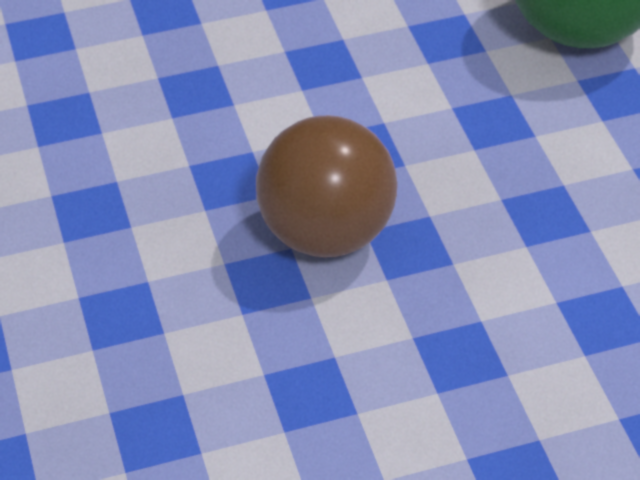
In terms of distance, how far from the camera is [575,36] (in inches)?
19.84

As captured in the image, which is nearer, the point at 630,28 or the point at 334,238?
the point at 334,238

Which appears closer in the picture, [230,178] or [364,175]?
[364,175]

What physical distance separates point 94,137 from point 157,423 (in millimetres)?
113

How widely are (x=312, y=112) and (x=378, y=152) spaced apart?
0.066 metres

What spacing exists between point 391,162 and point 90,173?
9.7cm

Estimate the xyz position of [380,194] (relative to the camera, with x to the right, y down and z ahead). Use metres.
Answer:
(0.017, -0.012, 0.442)

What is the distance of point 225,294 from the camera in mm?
455

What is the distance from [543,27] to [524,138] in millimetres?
38

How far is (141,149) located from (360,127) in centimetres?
8.1

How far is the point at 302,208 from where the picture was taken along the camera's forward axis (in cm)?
43.8

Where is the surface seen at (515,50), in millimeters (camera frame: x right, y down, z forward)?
(63, -61, 525)

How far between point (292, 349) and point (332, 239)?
0.032m

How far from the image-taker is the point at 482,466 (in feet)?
1.356

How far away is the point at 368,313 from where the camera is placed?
1.473ft

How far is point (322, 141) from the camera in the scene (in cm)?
43.9

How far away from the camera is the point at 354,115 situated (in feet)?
1.656

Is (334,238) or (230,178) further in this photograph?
(230,178)

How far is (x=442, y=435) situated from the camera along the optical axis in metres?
0.420

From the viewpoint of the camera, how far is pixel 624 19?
1.634ft

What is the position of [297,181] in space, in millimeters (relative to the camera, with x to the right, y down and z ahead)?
(-6, -16, 437)
